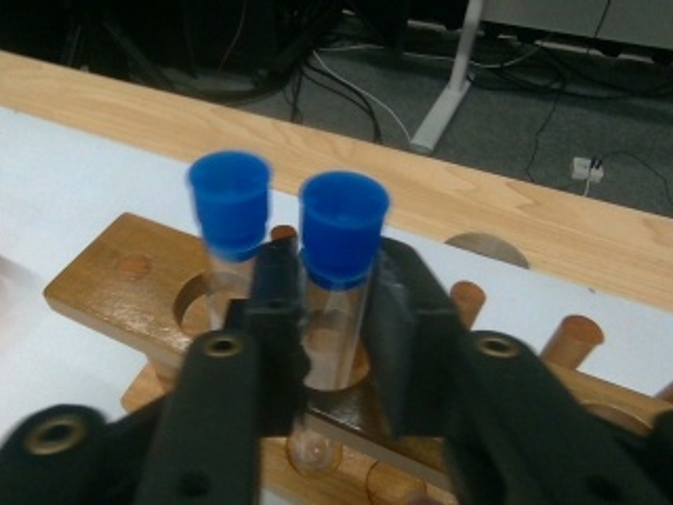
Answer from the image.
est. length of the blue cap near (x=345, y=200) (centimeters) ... 2
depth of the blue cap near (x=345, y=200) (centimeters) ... 7
